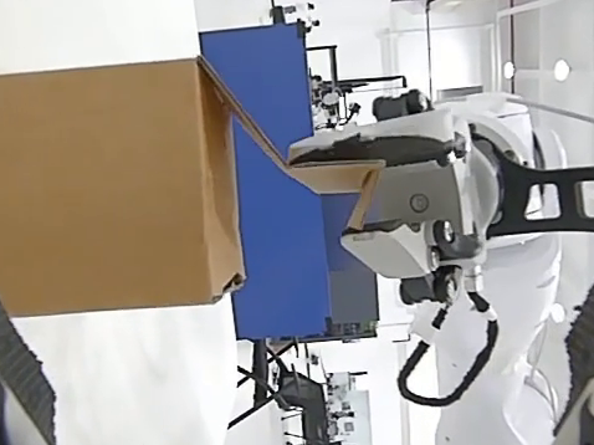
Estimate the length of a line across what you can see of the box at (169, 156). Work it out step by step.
Real size ≈ 7.9 cm
Endpoints: (161, 62), (182, 305)
Size in the image = √((182 − 161)² + (305 − 62)²) = 244 px
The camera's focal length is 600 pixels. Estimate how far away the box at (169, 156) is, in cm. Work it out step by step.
Distance from the camera = focal length × real size / size in the image = 600 × 7.9 / 244 = 19.4 cm
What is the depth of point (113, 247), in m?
0.19
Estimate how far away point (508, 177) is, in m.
0.32
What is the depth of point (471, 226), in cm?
26.6
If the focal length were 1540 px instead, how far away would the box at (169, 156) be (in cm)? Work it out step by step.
Distance from the camera = focal length × real size / size in the image = 1540 × 7.9 / 244 = 49.9 cm
